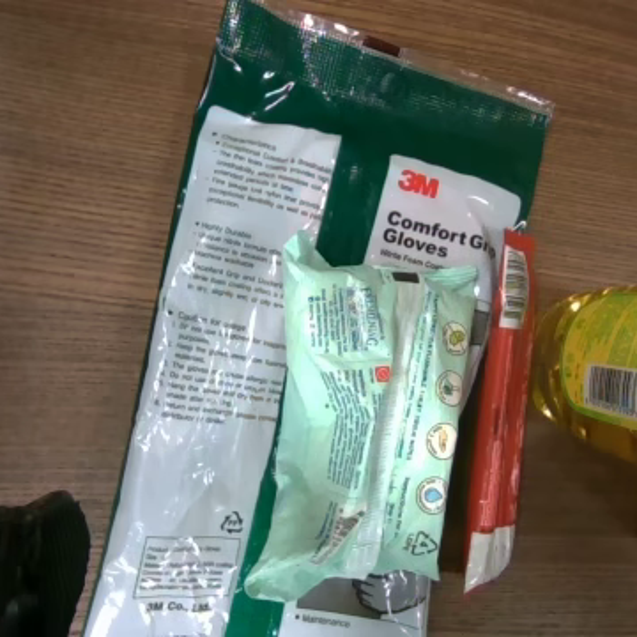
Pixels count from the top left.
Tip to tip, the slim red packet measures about 14.2 cm.
